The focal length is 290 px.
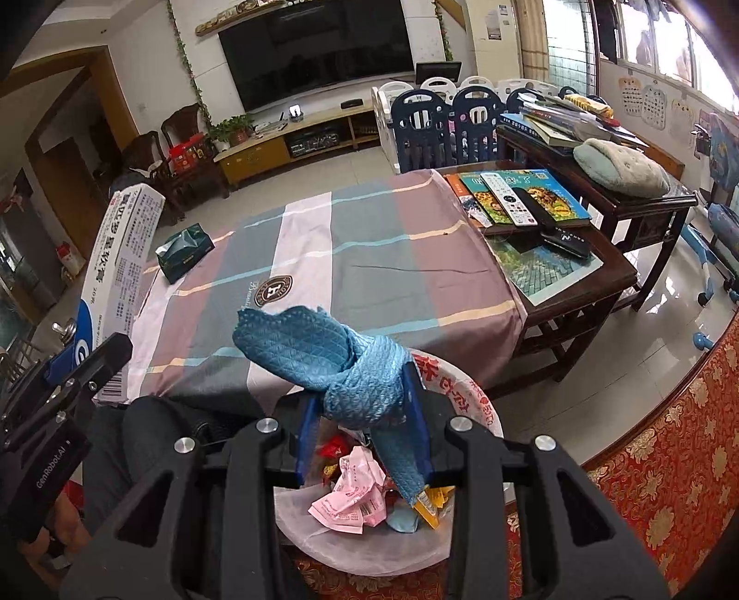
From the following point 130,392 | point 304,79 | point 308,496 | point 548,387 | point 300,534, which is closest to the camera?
point 300,534

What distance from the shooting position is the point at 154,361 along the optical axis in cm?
42.8

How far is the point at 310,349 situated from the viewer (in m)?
0.11

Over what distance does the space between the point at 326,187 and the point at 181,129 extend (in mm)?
1864

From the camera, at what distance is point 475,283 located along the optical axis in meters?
0.40

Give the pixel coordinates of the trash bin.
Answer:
(467, 393)

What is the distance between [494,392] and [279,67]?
2868 millimetres

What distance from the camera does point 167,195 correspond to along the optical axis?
2.11m

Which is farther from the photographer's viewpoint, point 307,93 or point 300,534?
point 307,93

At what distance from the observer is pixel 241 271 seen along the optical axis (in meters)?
0.55

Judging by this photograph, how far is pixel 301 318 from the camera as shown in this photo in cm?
11.1

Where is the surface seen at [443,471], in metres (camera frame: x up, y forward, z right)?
(-0.045, 0.062, 0.020)

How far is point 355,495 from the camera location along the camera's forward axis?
28.3cm

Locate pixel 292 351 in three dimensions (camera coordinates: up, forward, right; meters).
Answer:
(-0.021, 0.108, -0.029)

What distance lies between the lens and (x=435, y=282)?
0.42 m

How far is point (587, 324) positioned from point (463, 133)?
145.1 centimetres

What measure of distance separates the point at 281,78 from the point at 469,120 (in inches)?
70.13

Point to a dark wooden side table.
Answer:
[647,208]

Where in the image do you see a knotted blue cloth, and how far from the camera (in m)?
(337, 360), 0.119 m

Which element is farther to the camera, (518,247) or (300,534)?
(518,247)
